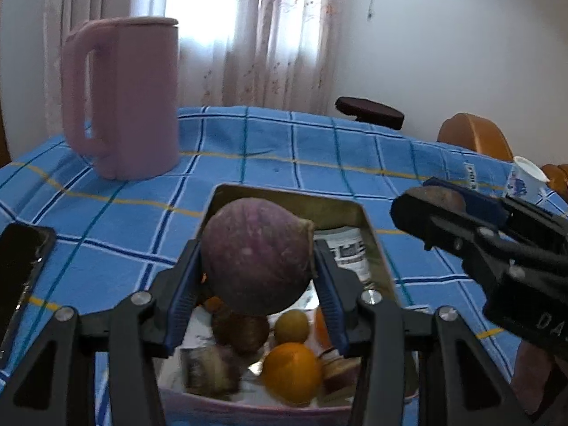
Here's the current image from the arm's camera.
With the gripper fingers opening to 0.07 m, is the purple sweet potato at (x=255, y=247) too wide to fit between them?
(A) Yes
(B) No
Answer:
(B)
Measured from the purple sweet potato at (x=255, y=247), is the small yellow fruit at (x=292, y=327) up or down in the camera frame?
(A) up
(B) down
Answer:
(B)
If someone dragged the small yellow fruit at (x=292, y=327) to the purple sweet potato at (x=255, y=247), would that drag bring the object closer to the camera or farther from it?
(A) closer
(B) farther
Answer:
(A)
